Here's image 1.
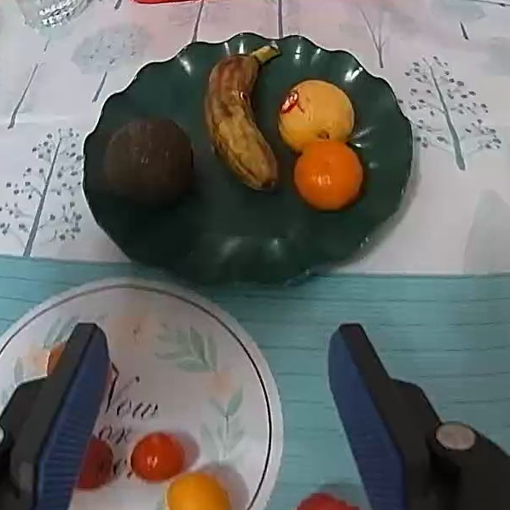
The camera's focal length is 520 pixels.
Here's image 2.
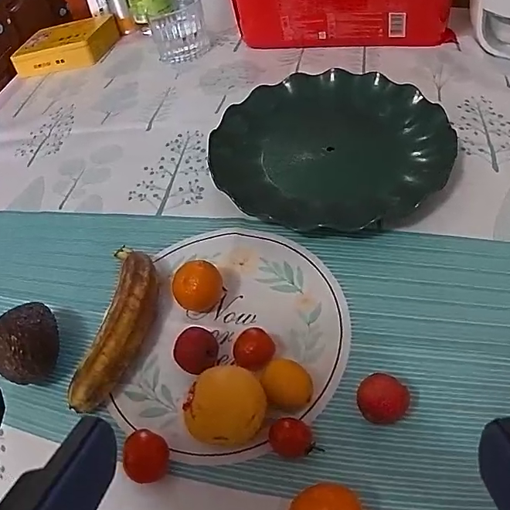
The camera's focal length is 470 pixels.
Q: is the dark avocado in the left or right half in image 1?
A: left
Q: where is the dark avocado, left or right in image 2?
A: left
